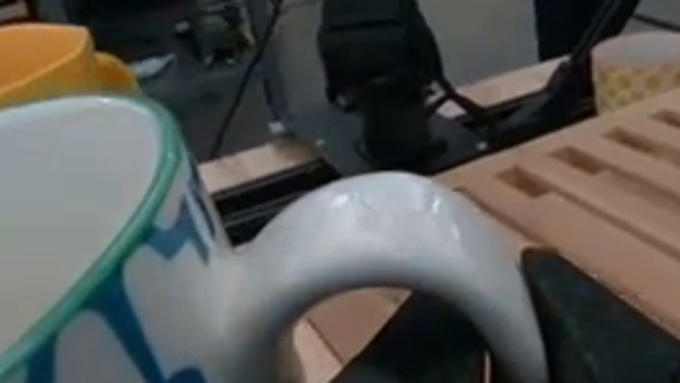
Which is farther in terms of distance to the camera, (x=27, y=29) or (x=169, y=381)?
(x=27, y=29)

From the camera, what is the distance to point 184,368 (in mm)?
89

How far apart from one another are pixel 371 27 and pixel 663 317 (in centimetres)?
46.4

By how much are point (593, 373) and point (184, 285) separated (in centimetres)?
4.2

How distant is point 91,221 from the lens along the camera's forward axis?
4.84 inches

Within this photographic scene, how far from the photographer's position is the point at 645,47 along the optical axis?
631 millimetres

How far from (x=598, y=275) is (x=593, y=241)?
0.02m

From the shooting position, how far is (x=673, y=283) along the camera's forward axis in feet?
0.77

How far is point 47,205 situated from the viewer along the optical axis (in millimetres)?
127

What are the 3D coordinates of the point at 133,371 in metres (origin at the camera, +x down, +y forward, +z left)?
(0.017, 0.084, 0.019)

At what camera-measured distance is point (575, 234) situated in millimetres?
270

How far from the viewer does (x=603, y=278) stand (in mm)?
245

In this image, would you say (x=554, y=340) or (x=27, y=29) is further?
(x=27, y=29)

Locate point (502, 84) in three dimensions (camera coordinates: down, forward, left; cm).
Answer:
(-11.6, 88.8, -17.7)

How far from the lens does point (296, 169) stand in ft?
2.49

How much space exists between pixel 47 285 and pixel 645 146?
26.3cm

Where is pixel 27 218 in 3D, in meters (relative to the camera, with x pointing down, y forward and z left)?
(0.004, 0.129, 0.045)

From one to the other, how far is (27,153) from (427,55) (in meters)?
0.57

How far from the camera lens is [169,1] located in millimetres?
3586
